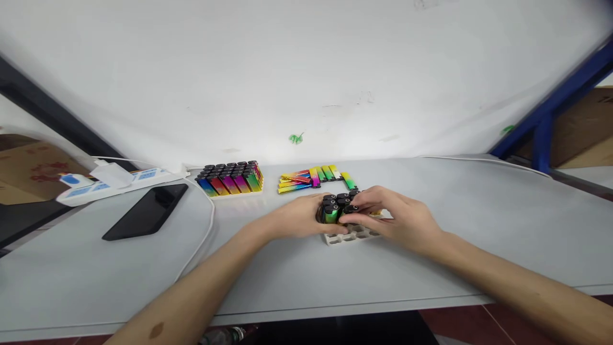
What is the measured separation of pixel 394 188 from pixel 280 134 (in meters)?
0.437

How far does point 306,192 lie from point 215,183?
7.64 inches

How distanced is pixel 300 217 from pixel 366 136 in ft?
1.178

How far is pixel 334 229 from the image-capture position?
0.751 feet

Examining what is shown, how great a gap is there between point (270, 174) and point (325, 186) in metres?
0.174

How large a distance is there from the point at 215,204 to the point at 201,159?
22.3 centimetres

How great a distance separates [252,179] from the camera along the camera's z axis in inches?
12.64

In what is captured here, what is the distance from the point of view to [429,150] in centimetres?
47.2

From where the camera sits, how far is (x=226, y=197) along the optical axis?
1.143 ft

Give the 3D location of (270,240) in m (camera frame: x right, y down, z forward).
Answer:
(-0.051, 0.116, 0.198)

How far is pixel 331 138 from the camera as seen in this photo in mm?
429

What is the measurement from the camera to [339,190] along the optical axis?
355mm

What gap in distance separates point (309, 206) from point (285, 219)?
43 millimetres

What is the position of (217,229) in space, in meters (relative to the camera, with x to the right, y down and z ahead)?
(-0.165, 0.133, 0.273)

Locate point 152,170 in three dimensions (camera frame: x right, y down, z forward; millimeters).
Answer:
(-442, -9, 430)

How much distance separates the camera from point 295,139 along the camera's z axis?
426 mm

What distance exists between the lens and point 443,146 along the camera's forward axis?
1.520ft

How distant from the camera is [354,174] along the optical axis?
51.8 cm
